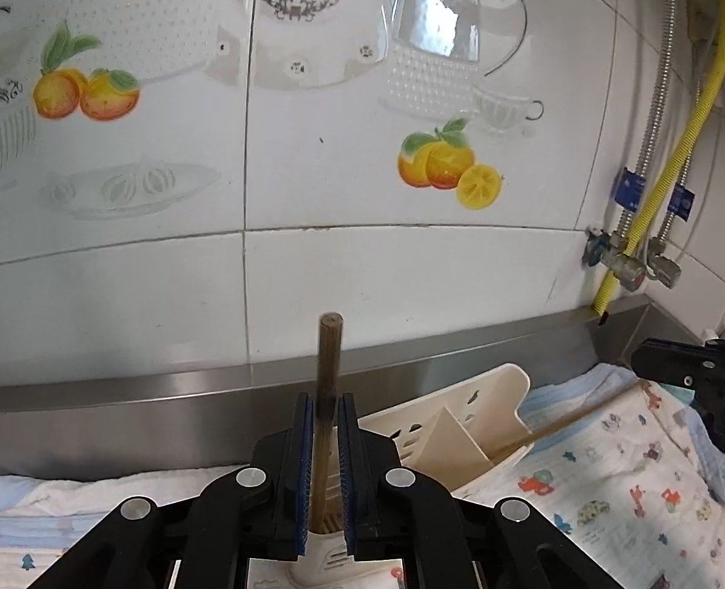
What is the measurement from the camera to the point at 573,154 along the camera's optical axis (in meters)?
0.298

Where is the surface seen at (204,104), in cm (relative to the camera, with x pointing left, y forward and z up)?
(8.3, 17.2, 10.5)

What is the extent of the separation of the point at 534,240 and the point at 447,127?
15.9 cm

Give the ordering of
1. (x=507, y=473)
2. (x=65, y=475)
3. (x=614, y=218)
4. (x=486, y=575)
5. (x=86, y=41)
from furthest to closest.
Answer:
(x=614, y=218), (x=507, y=473), (x=65, y=475), (x=86, y=41), (x=486, y=575)

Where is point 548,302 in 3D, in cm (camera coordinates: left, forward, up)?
(-22.0, 40.4, -0.8)

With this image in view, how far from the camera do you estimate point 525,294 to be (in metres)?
0.375

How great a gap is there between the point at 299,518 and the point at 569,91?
1.170 feet

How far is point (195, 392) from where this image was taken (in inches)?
9.54

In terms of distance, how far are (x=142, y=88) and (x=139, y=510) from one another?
19.6 cm

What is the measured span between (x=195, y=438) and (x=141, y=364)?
75mm

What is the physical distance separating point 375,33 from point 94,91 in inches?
6.43

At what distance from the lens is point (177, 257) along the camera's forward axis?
21.3cm

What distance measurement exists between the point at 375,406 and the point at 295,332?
0.103 m

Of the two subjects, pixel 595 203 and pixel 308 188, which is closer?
pixel 308 188

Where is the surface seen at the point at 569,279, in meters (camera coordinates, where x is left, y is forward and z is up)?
(-0.248, 0.398, 0.020)

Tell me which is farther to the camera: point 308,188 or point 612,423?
point 612,423

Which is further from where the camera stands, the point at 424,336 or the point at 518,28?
the point at 424,336

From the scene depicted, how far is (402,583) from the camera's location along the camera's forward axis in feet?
0.774

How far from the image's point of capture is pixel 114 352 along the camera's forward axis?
0.226 m

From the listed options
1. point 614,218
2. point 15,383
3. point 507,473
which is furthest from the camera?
point 614,218

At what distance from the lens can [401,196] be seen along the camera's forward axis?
254mm

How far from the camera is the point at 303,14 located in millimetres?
164

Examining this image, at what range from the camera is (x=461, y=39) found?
0.204 m
